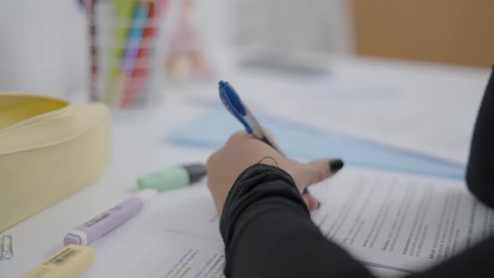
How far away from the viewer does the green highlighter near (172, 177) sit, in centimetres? Roughly 72.5 centimetres
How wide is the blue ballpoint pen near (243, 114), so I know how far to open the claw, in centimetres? Roughly 1.3 centimetres
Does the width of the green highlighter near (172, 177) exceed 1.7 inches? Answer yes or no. No
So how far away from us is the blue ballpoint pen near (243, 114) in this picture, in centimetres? Roughly 67.0 centimetres
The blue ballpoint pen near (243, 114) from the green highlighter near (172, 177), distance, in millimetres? Roughly 103 millimetres
